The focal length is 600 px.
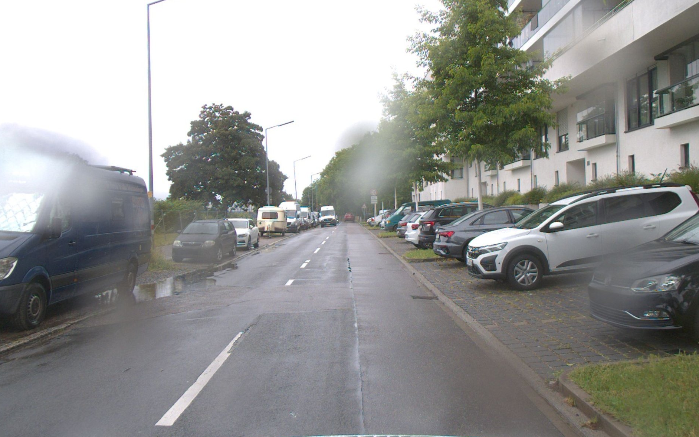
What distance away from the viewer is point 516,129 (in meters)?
17.8

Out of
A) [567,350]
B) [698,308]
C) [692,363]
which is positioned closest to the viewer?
[692,363]

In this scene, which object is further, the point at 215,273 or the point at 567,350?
the point at 215,273

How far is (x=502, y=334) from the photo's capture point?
303 inches

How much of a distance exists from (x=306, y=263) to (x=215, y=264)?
4039 millimetres

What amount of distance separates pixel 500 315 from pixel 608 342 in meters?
2.27

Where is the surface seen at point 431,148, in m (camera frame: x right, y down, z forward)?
(5.33, -4.34, 38.86)

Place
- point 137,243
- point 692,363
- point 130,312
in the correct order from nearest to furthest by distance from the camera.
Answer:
1. point 692,363
2. point 130,312
3. point 137,243

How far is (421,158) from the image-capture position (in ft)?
117

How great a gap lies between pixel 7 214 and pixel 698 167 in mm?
21455

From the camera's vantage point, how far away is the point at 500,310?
367 inches

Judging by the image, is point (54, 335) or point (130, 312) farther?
point (130, 312)

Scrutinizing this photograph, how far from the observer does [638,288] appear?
242 inches

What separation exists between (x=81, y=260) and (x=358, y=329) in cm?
559

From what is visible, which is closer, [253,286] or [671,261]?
[671,261]

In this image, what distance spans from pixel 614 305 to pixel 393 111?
30.3m

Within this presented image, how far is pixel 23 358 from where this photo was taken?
7.71m

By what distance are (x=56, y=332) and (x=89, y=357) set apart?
88.4 inches

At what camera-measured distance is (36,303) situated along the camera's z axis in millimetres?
9232

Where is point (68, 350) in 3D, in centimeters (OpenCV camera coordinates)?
(-363, 163, 782)

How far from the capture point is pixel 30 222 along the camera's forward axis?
29.5 feet

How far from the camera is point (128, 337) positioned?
27.3 ft

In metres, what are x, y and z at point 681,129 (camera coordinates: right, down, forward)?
(12.37, -3.15, 22.10)
